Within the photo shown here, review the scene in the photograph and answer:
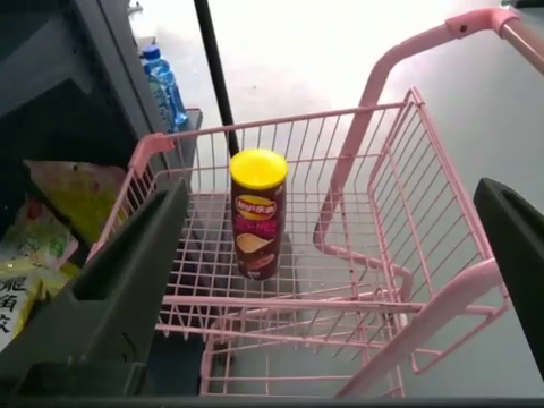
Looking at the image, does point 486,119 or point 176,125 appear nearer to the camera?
point 176,125

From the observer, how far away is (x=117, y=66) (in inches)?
22.14

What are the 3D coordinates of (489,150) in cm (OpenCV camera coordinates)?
(95.4, -23.7, 156.5)

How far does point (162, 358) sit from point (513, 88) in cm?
199.6

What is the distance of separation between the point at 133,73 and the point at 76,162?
165 millimetres

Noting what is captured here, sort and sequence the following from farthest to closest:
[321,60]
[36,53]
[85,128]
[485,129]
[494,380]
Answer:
[321,60] → [485,129] → [494,380] → [85,128] → [36,53]

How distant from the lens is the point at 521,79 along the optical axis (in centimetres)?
185.8

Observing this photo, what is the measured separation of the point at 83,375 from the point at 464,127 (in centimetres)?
189.5

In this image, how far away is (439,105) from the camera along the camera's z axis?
1.788 m

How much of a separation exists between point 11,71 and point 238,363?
0.834 meters

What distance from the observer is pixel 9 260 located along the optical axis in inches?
27.21

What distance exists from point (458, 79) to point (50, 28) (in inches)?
78.11

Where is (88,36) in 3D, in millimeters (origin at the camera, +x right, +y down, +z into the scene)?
(-234, -215, 498)

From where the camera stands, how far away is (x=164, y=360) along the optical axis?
91.6 cm

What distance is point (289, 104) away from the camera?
194.1cm

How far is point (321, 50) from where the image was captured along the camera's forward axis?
2.260 meters

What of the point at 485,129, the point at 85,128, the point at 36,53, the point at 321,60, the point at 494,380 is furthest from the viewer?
the point at 321,60

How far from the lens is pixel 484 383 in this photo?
94.3 centimetres

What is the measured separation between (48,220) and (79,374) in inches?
21.95

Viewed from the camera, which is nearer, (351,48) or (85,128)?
(85,128)

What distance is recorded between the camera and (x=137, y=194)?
60.0 cm

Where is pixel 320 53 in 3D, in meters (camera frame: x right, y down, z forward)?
(0.296, -0.910, 2.241)

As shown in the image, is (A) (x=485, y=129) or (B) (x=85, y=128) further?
(A) (x=485, y=129)
